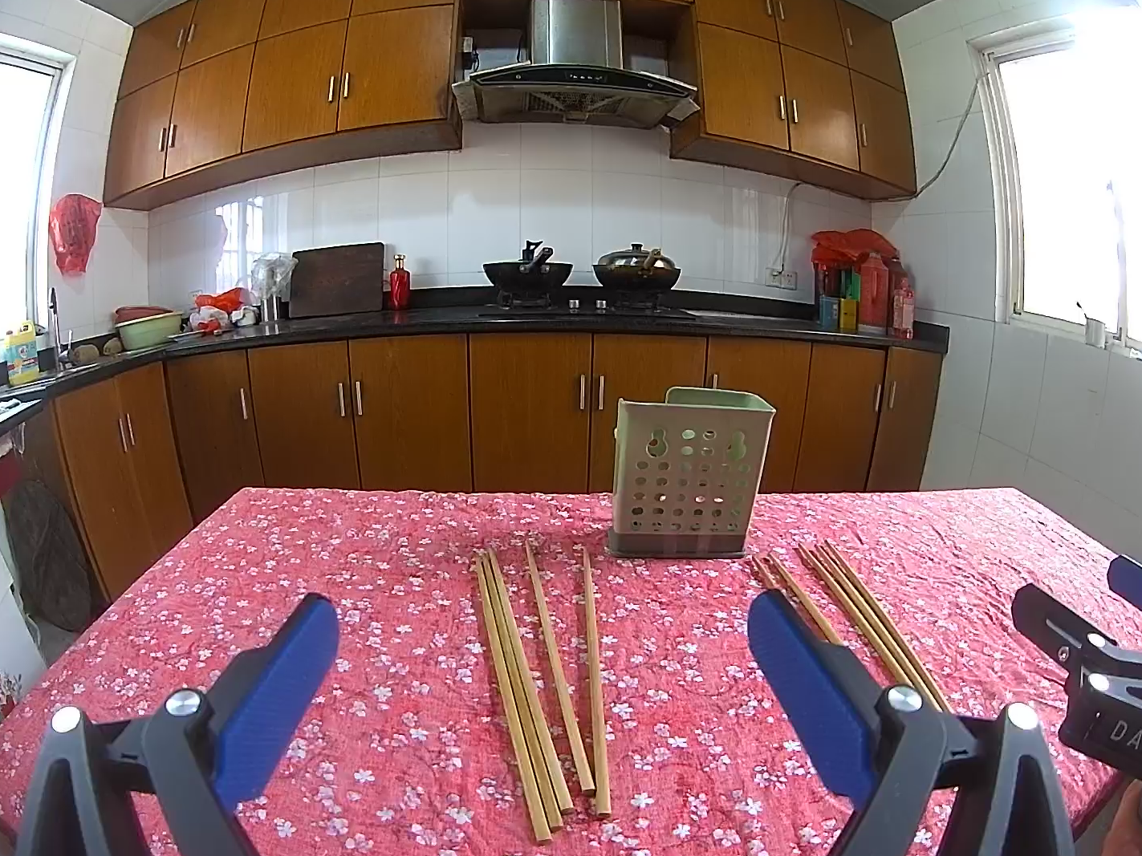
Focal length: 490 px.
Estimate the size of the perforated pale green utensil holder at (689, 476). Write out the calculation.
Actual size ≈ 15.9 cm
Opposite edges: (686, 558), (697, 387)
Size in pixels = √((697 − 686)² + (558 − 387)²) = 171 px
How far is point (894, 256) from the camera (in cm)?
174.0
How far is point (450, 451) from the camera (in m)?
1.588
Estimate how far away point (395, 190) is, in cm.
179.1
